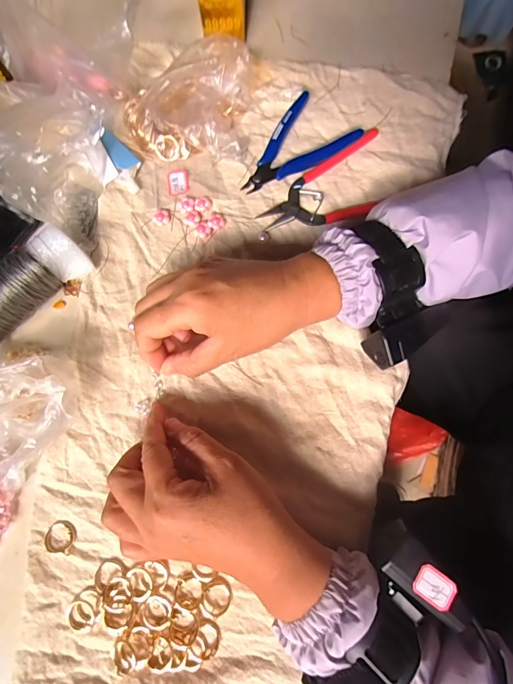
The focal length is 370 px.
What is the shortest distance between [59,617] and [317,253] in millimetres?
335

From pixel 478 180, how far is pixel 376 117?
0.477 feet

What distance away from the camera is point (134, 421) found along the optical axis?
307mm

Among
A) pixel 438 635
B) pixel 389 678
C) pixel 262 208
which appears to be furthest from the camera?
pixel 262 208

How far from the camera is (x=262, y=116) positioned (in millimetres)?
373

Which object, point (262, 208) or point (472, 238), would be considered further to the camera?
point (262, 208)

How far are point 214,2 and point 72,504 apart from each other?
471 millimetres

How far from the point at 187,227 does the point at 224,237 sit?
0.118 ft

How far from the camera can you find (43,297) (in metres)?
0.311

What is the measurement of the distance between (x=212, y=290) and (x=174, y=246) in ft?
0.373

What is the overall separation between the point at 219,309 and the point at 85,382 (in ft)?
0.480

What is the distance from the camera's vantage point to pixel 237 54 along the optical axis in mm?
340

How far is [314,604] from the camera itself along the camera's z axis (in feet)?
0.736

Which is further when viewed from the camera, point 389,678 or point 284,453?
point 284,453

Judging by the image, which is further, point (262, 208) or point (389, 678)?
point (262, 208)

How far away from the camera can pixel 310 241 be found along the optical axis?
13.41 inches

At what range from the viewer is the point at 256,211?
0.348 meters

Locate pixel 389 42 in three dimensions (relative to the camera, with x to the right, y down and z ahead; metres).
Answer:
(0.140, -0.318, 0.392)

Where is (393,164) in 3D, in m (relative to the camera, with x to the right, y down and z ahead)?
(0.132, -0.171, 0.356)

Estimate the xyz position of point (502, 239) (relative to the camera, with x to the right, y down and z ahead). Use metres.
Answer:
(0.184, -0.077, 0.277)

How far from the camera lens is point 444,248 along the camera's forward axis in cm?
26.0

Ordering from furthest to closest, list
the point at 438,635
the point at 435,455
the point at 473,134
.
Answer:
the point at 473,134 → the point at 435,455 → the point at 438,635

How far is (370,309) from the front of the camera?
27.0 cm
